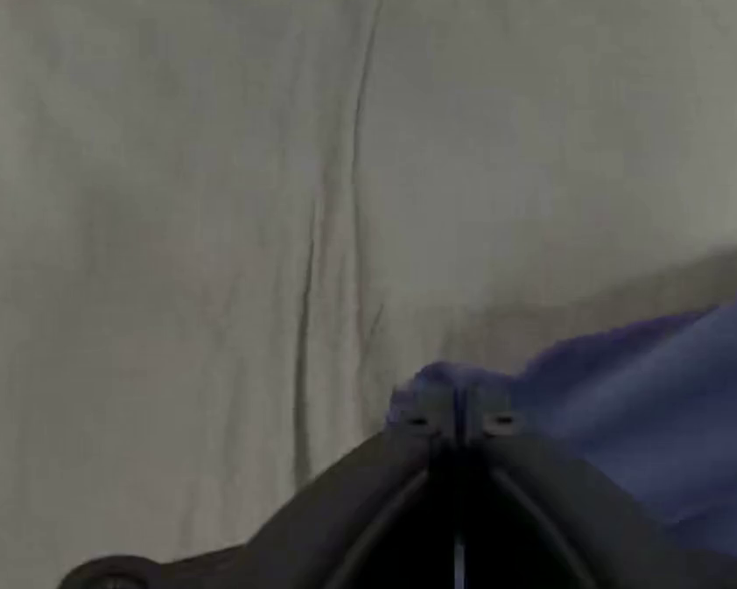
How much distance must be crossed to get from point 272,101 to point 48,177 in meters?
0.13

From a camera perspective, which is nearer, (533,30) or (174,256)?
(174,256)

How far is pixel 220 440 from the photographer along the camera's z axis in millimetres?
190

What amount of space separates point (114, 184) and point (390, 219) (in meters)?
0.14

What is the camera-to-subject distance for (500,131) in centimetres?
23.9

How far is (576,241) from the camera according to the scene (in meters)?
0.21

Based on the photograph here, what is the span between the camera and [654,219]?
0.22m

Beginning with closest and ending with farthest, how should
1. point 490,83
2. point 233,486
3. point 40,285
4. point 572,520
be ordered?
point 572,520 < point 233,486 < point 40,285 < point 490,83

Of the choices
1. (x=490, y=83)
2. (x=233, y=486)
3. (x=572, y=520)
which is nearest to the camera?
(x=572, y=520)

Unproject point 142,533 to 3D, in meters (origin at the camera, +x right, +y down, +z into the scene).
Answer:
(-0.092, 0.098, 0.177)

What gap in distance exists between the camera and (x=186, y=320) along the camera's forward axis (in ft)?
0.68

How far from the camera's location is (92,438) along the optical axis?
0.19m

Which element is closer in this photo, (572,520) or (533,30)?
(572,520)

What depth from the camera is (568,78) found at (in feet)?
0.83

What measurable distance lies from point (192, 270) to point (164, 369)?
4.5cm

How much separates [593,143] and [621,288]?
0.276ft

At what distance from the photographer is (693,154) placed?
0.760 feet

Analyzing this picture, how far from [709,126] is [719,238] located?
8.2 centimetres

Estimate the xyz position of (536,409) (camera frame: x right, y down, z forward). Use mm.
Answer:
(64, 47, 186)

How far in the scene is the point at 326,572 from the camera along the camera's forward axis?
0.06 m

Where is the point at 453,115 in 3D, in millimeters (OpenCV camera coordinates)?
(43, -92, 242)

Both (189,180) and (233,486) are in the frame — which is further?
(189,180)

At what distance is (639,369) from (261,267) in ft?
0.54
